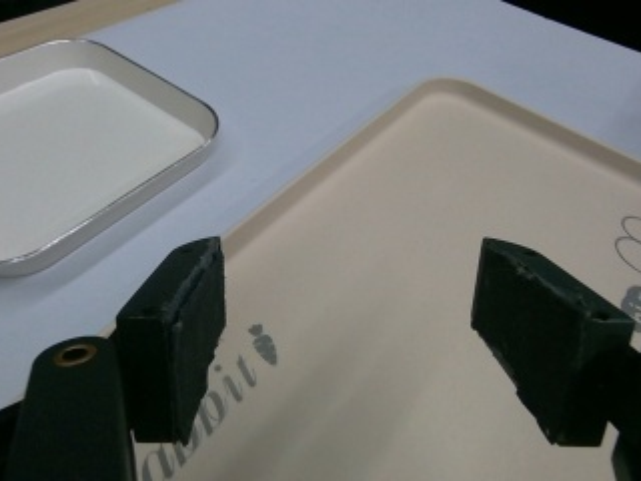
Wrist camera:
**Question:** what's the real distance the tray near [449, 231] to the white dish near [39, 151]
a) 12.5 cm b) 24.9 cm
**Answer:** b

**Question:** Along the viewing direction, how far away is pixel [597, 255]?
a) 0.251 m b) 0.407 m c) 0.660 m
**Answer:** a

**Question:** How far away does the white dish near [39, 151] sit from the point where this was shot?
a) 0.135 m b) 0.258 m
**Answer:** b

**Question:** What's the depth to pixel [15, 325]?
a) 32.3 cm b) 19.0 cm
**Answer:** b

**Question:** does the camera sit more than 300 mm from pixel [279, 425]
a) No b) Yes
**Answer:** a

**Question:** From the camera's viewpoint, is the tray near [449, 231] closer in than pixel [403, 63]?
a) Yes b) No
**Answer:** a

